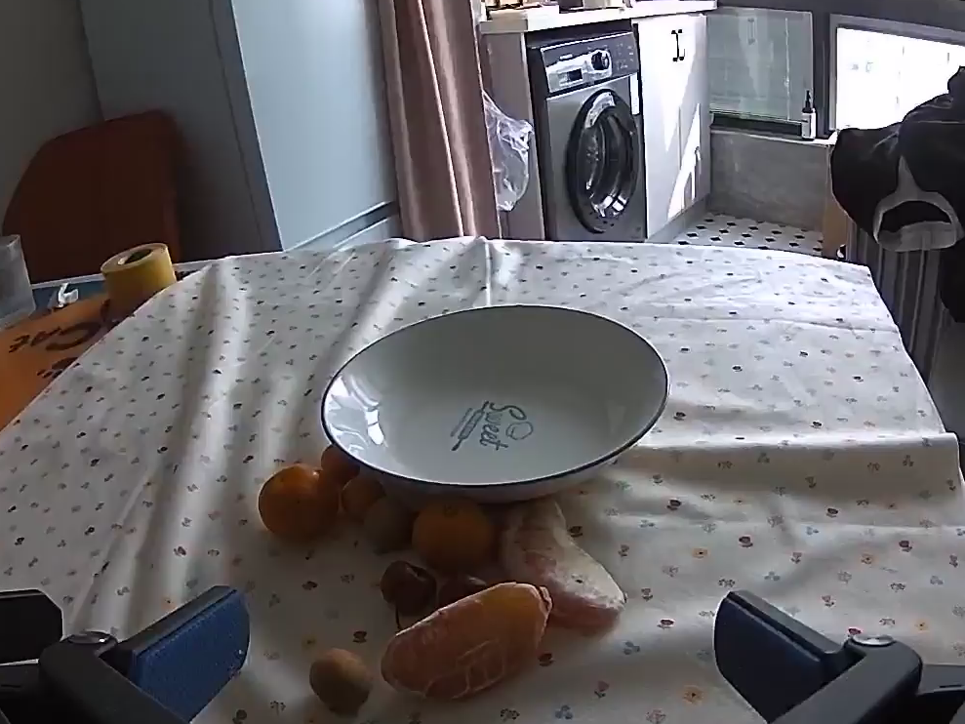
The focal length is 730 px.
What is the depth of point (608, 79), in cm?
197.9
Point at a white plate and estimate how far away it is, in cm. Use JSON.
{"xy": [514, 403], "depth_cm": 47.4}
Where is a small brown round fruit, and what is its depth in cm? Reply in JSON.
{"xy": [341, 680], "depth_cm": 29.1}
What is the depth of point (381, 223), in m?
1.460
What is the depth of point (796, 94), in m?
2.578
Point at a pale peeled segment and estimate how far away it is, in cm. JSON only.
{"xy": [542, 552], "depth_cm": 34.0}
